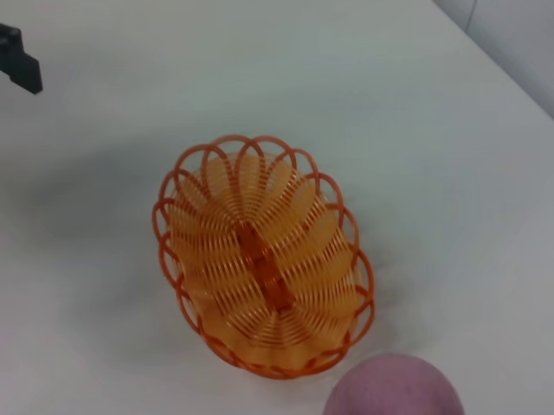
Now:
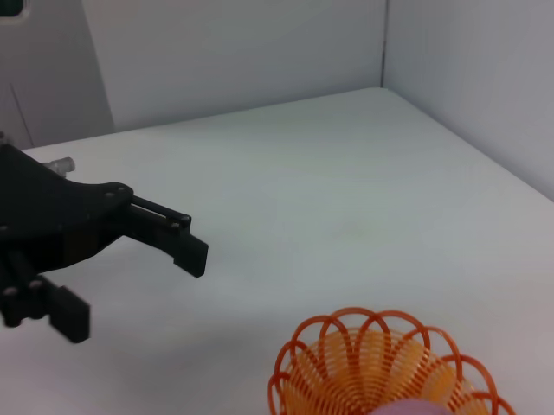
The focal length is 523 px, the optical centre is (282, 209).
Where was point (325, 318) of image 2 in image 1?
[206, 147]
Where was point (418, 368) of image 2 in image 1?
[287, 185]
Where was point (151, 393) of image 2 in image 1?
[54, 220]
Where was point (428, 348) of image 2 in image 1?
[294, 168]
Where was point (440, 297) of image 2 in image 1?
[319, 117]
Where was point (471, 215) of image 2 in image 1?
[359, 29]
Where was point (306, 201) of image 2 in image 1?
[198, 18]
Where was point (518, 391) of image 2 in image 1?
[372, 196]
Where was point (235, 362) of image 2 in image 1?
[130, 188]
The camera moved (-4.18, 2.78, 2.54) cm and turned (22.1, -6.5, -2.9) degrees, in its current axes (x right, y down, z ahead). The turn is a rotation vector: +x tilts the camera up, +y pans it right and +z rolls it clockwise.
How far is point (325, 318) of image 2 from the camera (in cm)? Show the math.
Match in image 1: (206, 147)
Lens distortion: small
With the camera's turn undone = (206, 147) rotated by (-22.1, 6.5, 2.9) degrees = (263, 350)
Shift in x = 263 - 325 = -62 px
Pixels from centre = 263 - 282 = -19 px
Depth = (focal length × move right - pixels from centre × move ahead) / shift = (523 × (-4.18) - (-19) × 2.54) / (-62) = (-2186.14 - (-48.26)) / (-62) = -2137.88 / (-62) = 34.5 cm
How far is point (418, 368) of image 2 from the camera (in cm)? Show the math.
Match in image 1: (287, 185)
Lens distortion: small
With the camera's turn undone = (287, 185) rotated by (-22.1, 6.5, 2.9) degrees = (345, 397)
Shift in x = 345 - 418 = -73 px
Pixels from centre = 345 - 282 = 63 px
Depth = (focal length × move right - pixels from centre × move ahead) / shift = (523 × (-4.18) - 63 × 2.54) / (-73) = (-2186.14 - 160.02) / (-73) = -2346.16 / (-73) = 32.1 cm
